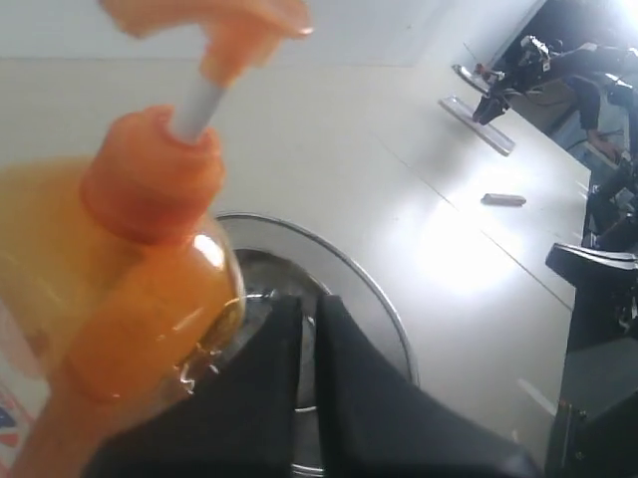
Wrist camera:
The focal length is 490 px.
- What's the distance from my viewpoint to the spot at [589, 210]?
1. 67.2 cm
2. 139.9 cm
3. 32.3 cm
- 2
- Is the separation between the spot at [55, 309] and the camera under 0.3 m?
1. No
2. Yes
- 2
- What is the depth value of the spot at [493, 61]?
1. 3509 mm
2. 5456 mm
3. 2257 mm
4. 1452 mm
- 3
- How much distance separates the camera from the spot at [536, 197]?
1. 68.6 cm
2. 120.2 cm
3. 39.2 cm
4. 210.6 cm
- 2
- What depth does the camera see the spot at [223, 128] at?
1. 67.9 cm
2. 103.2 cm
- 1
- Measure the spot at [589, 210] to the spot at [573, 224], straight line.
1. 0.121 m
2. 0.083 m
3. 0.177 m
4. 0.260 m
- 4
